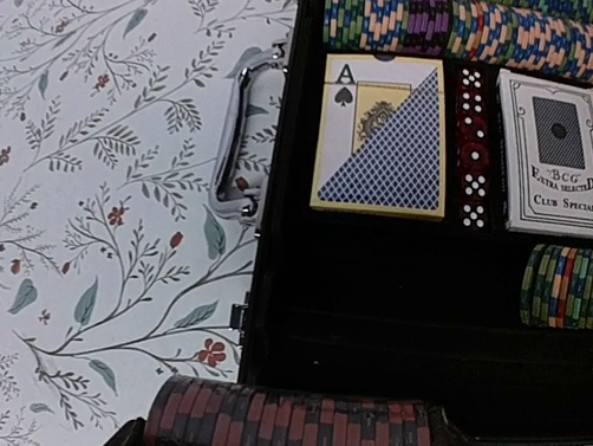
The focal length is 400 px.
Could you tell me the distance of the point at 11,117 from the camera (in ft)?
0.920

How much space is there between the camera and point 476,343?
0.566ft

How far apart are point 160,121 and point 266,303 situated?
149 millimetres

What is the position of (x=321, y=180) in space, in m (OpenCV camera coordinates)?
(0.012, -0.020, 0.192)

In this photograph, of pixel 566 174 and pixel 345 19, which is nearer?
pixel 566 174

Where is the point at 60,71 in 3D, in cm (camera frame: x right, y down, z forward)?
(-19.6, -12.9, 28.2)

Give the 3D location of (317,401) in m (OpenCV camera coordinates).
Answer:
(0.005, 0.042, 0.089)

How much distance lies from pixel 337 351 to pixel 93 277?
15.6 cm

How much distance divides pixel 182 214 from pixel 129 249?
0.040 meters

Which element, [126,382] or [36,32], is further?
[36,32]

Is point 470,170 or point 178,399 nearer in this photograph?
point 178,399

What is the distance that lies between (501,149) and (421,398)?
133mm

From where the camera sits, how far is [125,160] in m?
0.247

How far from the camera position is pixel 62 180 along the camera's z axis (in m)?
0.253

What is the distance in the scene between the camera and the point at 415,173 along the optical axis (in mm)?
186

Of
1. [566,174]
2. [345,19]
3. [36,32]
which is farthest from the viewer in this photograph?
[36,32]

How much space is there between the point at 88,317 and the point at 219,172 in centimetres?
12.3

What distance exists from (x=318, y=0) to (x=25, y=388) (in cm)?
31.6

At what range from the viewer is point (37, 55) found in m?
0.296

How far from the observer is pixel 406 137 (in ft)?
0.628

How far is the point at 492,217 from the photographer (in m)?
0.184

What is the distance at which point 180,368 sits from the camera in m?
0.208

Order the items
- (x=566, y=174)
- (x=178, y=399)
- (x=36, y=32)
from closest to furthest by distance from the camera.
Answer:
(x=178, y=399)
(x=566, y=174)
(x=36, y=32)
